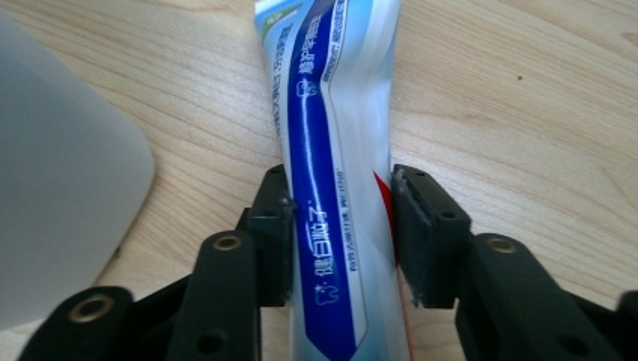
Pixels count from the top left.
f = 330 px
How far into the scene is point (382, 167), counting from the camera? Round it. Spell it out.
nine centimetres
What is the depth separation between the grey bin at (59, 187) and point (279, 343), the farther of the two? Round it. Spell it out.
three centimetres
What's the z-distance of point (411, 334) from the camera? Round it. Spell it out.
eleven centimetres
